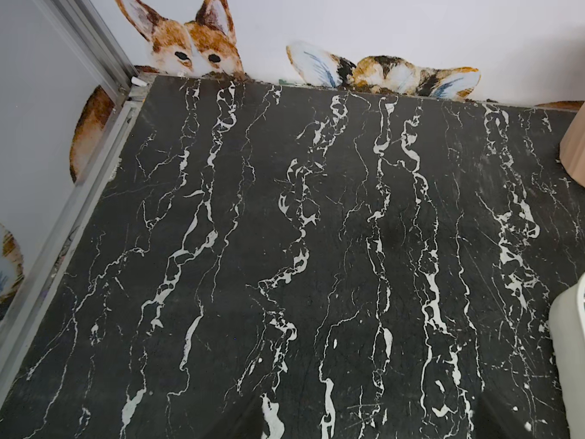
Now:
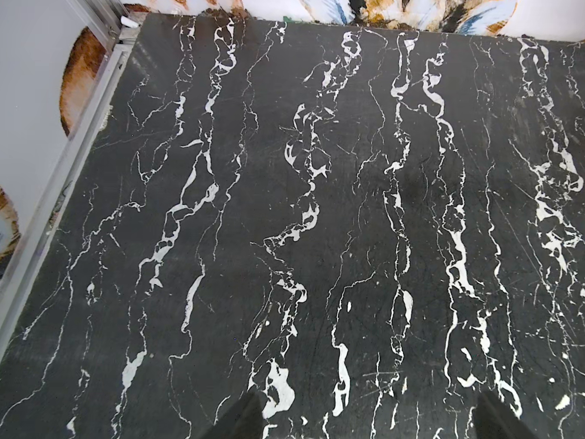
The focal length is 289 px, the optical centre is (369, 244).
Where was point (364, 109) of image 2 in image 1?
[349, 164]
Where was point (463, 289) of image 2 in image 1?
[437, 326]
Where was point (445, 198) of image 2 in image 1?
[421, 243]
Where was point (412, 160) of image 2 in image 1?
[392, 210]
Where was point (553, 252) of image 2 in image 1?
[515, 292]
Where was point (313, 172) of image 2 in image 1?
[304, 220]
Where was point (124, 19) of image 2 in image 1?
[134, 79]
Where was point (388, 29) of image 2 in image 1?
[372, 93]
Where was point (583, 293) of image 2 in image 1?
[541, 329]
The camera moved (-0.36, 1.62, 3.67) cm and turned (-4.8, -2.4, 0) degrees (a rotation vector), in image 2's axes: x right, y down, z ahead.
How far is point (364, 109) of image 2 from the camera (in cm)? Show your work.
Match in image 1: (349, 164)
Lens distortion: small, but non-square pixels can throw off triangulation
Estimated depth ≈ 33.4 cm
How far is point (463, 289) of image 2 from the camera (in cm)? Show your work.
Match in image 1: (437, 326)
Lens distortion: small
Without the rotation = (437, 326) rotated by (4.8, 2.4, 0) degrees = (448, 301)
Disparity in x = 448 - 463 = -15 px
Pixels from centre = 448 - 369 = 79 px
Depth = (focal length · move right - pixels from centre · move ahead) / disparity = (289 · (-0.36) - 79 · 3.67) / (-15) = (-104.04 - 289.93) / (-15) = -393.97 / (-15) = 26.3 cm
